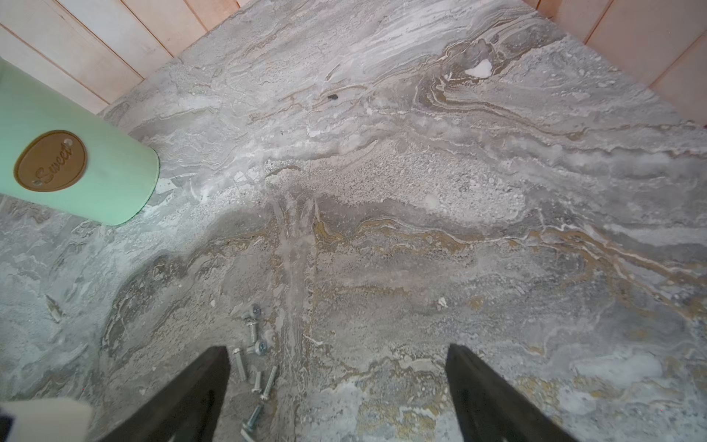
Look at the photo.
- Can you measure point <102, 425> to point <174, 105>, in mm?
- 353 millimeters
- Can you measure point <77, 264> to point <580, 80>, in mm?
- 553 millimeters
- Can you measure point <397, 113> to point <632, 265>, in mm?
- 194 millimeters
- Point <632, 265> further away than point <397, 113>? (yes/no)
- no
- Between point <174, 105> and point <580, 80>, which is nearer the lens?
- point <580, 80>
